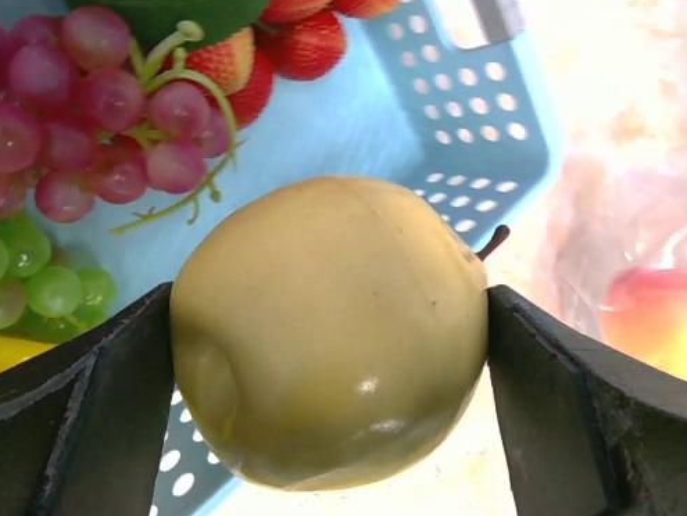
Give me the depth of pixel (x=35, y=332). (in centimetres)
~19.1 centimetres
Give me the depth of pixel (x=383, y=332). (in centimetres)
~10.7 centimetres
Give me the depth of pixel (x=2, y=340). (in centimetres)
~17.7 centimetres
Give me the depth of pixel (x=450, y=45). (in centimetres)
~23.8 centimetres
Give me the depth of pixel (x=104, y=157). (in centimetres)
~16.1 centimetres
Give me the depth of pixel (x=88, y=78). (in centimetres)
~15.1 centimetres
